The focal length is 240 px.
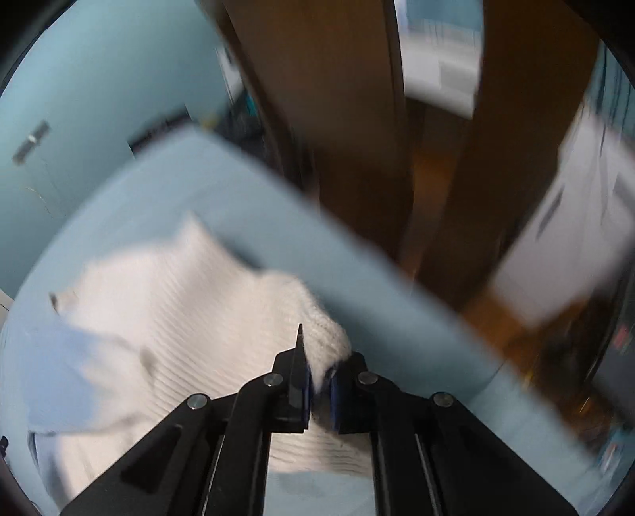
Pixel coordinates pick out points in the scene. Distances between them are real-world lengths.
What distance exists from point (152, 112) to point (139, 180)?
100.3 cm

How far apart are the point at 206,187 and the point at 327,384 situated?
49.4 cm

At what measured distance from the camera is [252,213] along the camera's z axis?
402mm

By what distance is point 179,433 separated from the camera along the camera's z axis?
0.160 feet

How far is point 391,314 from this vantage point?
0.292 meters

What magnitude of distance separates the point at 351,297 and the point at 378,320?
0.150 ft

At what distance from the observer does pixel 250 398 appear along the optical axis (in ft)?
0.219

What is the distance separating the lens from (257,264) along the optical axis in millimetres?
345

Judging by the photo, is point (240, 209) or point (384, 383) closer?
point (384, 383)

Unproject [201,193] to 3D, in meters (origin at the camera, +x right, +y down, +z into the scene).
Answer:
(-0.246, -0.154, 0.450)

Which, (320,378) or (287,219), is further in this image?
(287,219)

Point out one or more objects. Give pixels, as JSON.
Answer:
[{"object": "cream sleeve", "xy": [318, 330]}]

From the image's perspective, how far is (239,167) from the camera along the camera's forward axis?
48.7cm

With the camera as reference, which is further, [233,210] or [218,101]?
[218,101]

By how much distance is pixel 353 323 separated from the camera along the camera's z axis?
0.288 meters

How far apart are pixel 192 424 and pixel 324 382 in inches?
2.00

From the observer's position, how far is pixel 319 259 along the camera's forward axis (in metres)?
0.342

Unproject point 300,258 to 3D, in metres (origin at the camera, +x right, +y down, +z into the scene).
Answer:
(-0.026, -0.011, 0.345)
